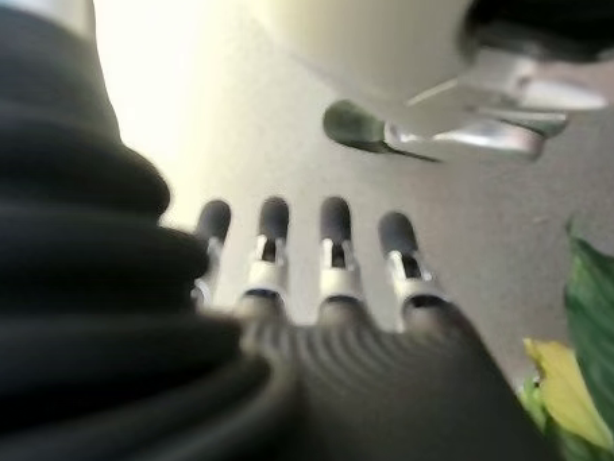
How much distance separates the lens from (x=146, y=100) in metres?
0.676

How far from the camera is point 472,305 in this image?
0.686m

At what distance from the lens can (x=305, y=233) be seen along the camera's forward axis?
0.702 metres

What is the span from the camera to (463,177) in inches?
26.37

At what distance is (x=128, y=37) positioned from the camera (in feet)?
2.175

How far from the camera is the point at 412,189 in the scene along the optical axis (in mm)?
677

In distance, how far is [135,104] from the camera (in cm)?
67.6

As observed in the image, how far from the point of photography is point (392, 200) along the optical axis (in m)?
0.683

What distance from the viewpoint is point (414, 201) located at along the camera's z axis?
67.8cm
